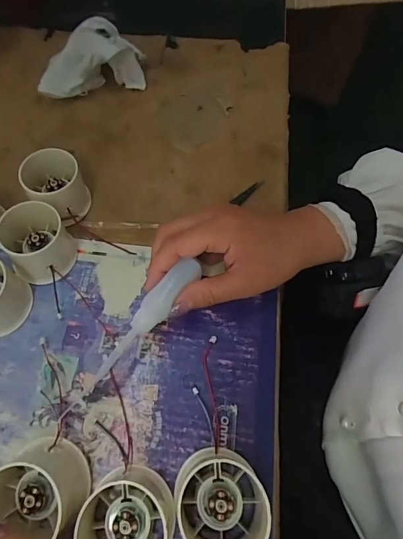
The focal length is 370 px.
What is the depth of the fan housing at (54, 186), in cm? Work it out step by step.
Edge pixels: (38, 150), (70, 224)
Real size ≈ 7.5 cm
Size in pixels = √((70 − 38)² + (224 − 150)²) = 81 px
Distance = focal length × real size ÷ size in pixels = 370 × 7.5 ÷ 81 = 34.3 cm
